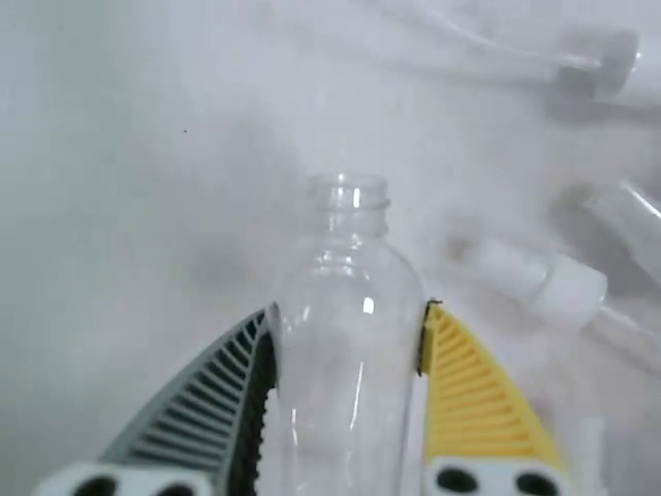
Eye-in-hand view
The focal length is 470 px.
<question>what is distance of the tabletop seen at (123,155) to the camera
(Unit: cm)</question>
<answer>17.7</answer>
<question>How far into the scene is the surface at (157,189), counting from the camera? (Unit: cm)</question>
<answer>17.5</answer>
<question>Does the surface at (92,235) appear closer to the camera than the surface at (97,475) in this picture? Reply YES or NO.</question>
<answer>NO.</answer>
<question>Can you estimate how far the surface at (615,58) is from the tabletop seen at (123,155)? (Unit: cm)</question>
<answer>18.1</answer>
